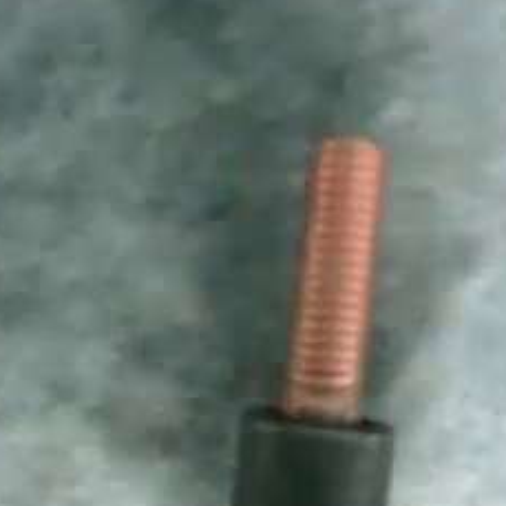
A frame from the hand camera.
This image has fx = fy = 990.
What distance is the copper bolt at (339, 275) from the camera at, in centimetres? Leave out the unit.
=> 12.0
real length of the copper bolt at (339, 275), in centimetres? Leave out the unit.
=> 3.4
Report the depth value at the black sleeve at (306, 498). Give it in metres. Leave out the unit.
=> 0.115
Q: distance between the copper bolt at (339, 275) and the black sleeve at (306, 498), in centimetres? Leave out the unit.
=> 2.7
